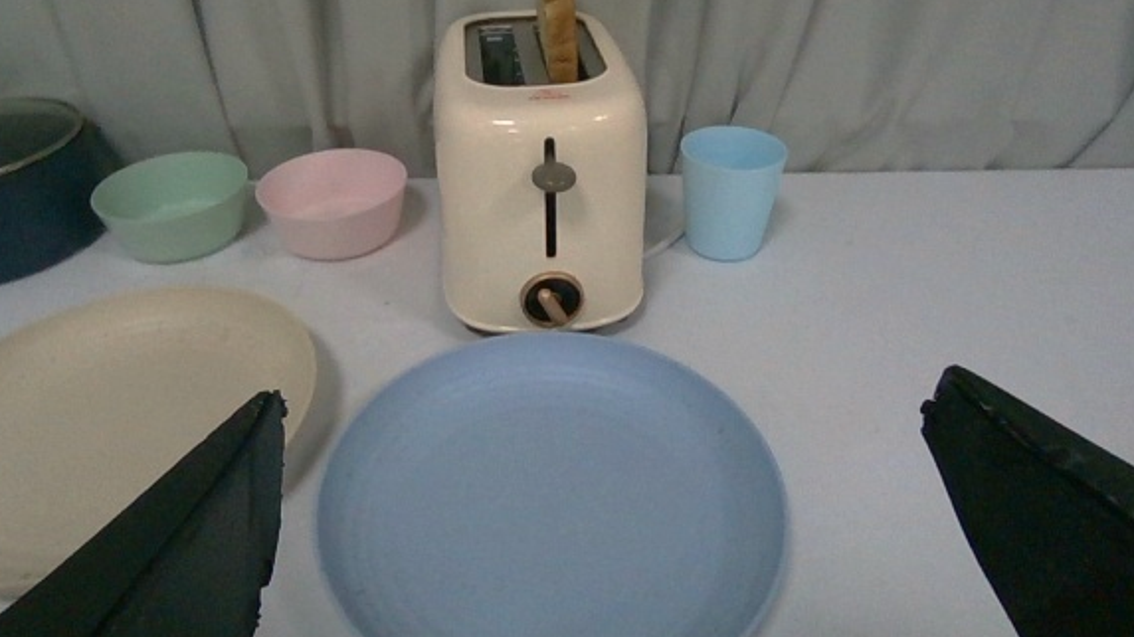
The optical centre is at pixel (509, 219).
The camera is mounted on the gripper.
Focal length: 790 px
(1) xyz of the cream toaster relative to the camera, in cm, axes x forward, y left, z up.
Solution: (44.6, -1.8, 3.4)
